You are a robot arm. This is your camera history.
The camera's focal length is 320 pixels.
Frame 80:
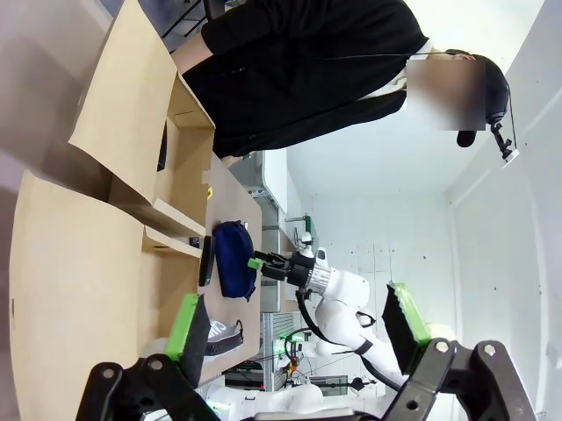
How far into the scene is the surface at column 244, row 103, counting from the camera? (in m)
0.76 meters
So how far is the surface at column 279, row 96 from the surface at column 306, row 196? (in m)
2.95 meters
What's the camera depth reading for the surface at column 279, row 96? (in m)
0.75 meters
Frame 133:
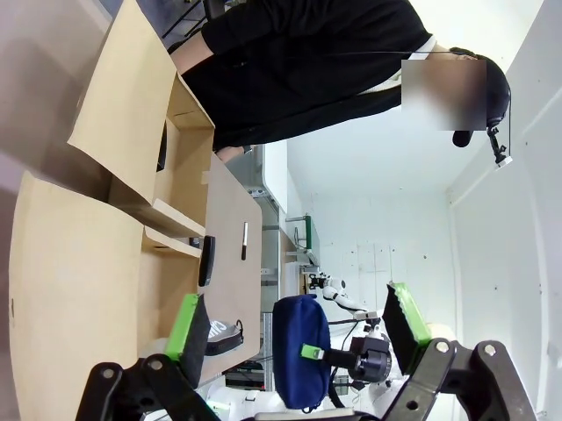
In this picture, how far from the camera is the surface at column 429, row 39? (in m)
0.66 meters
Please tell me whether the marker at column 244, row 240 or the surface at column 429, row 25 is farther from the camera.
the surface at column 429, row 25
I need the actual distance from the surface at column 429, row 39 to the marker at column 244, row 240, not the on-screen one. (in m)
0.84 meters
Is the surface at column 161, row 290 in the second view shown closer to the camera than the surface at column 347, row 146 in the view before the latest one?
yes
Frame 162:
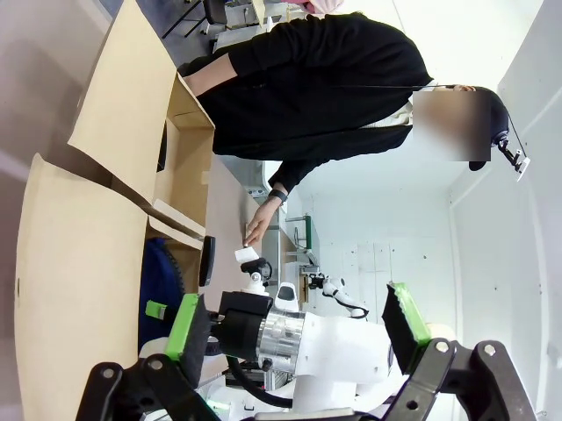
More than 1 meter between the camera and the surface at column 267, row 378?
yes
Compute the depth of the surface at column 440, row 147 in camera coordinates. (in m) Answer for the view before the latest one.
2.56 meters
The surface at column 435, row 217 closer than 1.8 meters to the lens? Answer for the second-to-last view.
no
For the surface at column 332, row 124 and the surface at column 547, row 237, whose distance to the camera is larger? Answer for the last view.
the surface at column 547, row 237
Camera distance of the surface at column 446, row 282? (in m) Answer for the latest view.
3.05 meters
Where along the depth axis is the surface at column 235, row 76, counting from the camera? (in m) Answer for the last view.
0.75 meters
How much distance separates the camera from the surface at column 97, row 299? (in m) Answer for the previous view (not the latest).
0.29 meters
